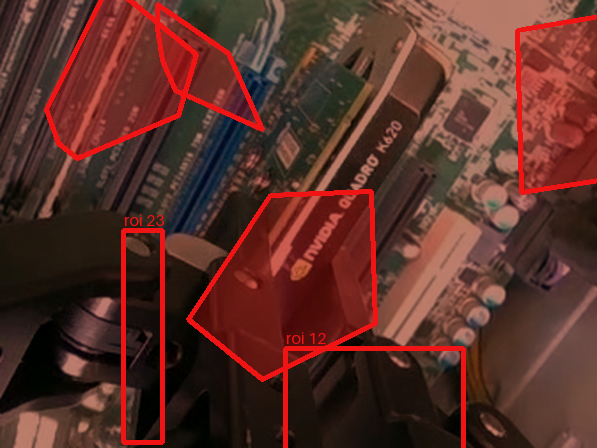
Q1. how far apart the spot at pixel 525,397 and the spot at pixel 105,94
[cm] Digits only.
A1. 16.4

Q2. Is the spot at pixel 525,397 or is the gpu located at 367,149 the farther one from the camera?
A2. spot at pixel 525,397

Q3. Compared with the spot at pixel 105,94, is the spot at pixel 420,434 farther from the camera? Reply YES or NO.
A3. NO

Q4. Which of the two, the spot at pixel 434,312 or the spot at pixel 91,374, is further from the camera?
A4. spot at pixel 434,312

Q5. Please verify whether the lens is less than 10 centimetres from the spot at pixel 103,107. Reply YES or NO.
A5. NO

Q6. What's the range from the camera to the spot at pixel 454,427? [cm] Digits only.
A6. 11.7

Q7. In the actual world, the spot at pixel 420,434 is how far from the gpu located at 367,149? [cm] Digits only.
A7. 6.5

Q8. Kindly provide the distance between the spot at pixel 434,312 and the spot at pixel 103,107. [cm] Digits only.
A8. 13.1

